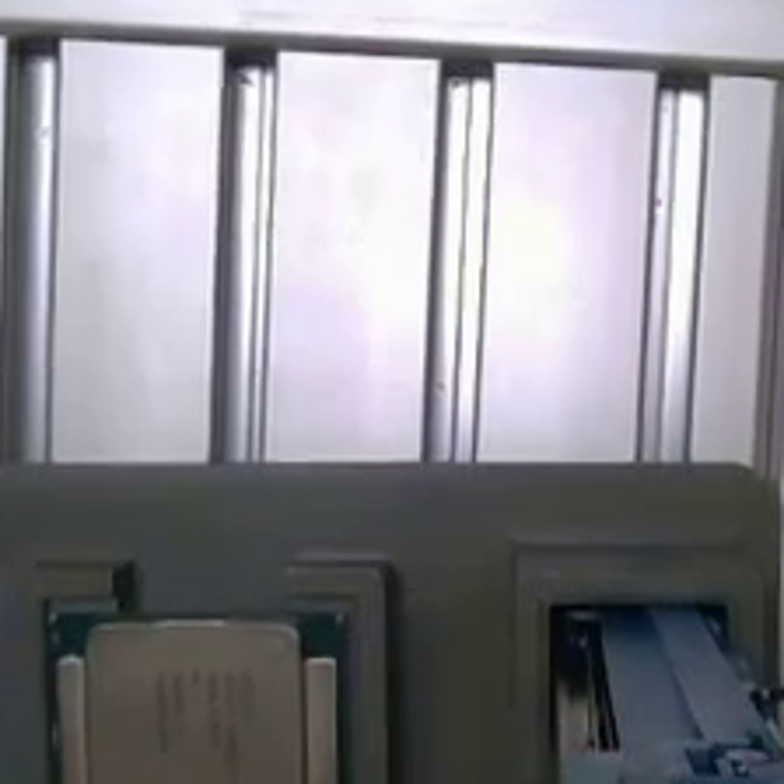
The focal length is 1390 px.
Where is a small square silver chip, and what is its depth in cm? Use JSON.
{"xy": [190, 698], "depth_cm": 23.5}
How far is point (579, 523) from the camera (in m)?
0.247
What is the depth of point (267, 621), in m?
0.235
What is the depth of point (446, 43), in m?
0.246
